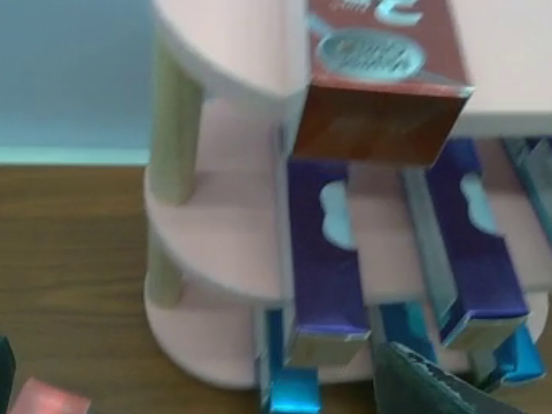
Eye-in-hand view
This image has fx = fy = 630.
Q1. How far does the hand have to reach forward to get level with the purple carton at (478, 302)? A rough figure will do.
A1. 13 centimeters.

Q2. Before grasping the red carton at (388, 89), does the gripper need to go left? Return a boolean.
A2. False

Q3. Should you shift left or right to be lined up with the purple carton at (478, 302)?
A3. Right.

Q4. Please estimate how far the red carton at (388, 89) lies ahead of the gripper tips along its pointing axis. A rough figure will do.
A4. 10 centimeters.

